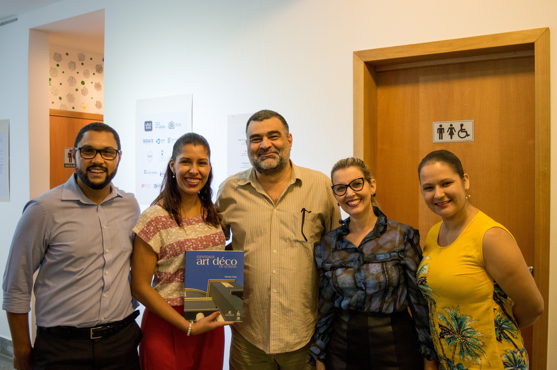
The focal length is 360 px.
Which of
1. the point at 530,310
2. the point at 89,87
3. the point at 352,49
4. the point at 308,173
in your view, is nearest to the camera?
the point at 530,310

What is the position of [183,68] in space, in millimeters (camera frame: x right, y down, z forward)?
(-771, -942, 2918)

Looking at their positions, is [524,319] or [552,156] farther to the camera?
[552,156]

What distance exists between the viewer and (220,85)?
275 centimetres

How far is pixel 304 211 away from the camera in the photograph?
175 cm

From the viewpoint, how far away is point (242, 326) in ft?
5.82

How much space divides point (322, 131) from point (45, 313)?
1.78 m

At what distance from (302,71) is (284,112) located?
0.99ft

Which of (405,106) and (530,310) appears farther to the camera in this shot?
(405,106)

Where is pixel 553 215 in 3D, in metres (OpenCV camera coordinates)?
(1.42, 0.16, 1.86)

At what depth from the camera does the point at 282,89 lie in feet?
8.24

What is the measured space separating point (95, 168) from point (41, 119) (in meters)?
2.69

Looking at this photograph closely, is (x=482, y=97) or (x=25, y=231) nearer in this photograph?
(x=25, y=231)

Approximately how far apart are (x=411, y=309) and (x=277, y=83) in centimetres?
171

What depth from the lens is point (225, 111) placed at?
2.73 metres

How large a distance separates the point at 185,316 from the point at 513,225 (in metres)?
1.87

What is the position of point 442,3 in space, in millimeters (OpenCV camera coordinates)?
(933, -1031, 2047)

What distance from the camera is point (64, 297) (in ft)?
5.00

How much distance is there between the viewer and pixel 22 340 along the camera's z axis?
1527mm

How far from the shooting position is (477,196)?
7.13ft

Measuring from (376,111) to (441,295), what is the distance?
1.40 meters

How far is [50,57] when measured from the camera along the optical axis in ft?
13.8

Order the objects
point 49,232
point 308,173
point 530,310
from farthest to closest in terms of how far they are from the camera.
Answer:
1. point 308,173
2. point 49,232
3. point 530,310
